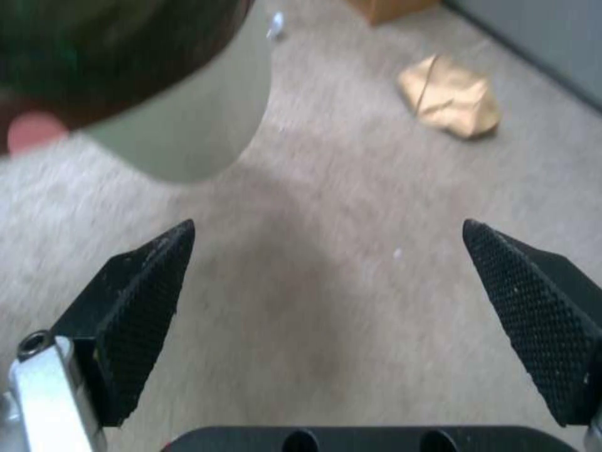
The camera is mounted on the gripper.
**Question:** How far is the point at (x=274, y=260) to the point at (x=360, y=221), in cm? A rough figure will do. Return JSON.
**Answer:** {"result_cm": 15}

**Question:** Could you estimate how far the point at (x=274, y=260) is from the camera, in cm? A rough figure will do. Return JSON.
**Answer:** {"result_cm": 43}

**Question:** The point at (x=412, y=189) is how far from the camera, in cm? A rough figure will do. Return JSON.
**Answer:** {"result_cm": 53}

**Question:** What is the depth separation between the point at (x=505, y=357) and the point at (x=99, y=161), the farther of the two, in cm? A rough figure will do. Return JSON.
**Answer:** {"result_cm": 9}

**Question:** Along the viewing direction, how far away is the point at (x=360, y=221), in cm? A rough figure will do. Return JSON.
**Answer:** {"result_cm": 48}

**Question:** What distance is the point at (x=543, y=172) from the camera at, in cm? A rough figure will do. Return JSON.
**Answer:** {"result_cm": 60}

